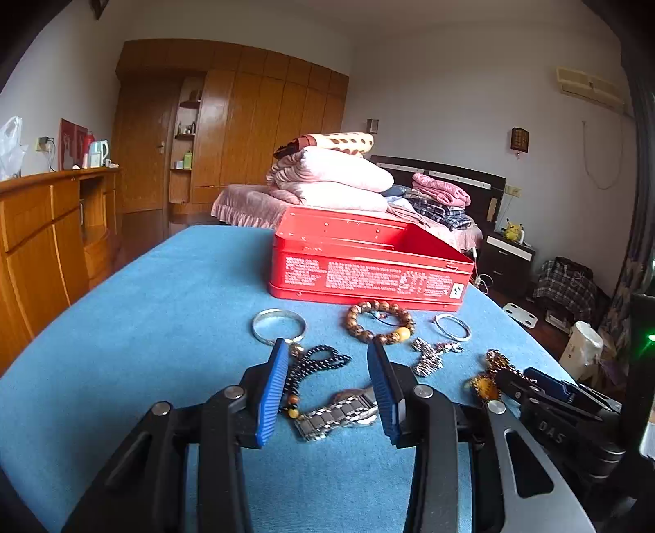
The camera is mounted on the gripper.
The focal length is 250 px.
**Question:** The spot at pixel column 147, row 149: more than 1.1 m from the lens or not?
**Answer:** yes

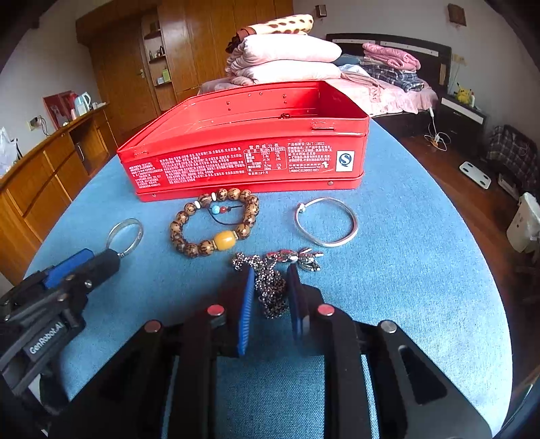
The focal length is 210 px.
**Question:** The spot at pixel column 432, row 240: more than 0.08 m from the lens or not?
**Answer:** yes

